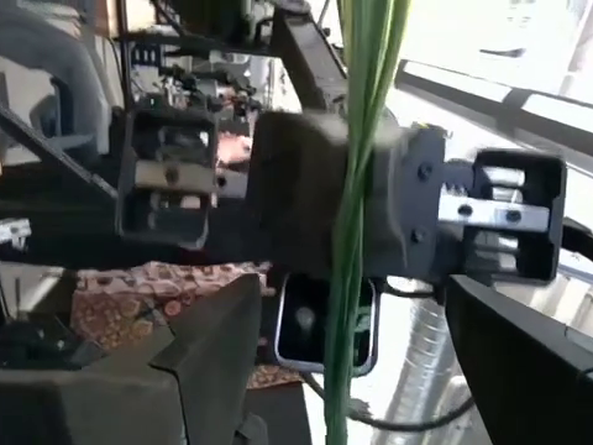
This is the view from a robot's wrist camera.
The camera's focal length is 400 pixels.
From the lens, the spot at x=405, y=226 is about 6in away.
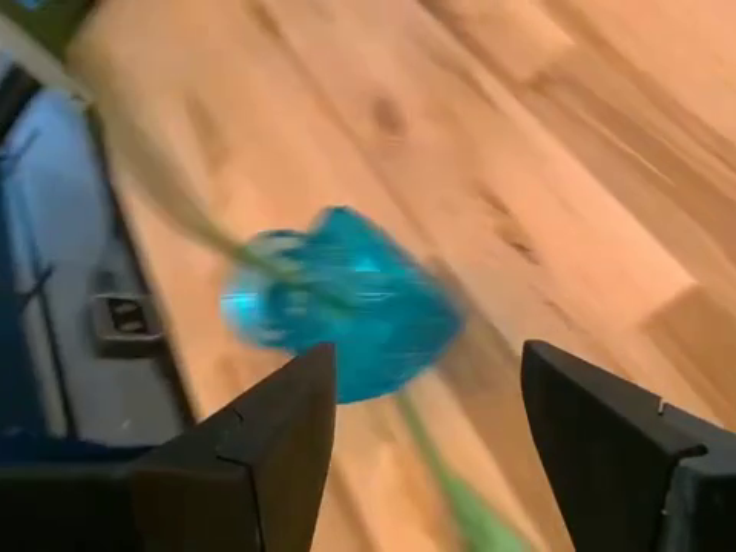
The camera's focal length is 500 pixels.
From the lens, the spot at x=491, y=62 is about 12in away.
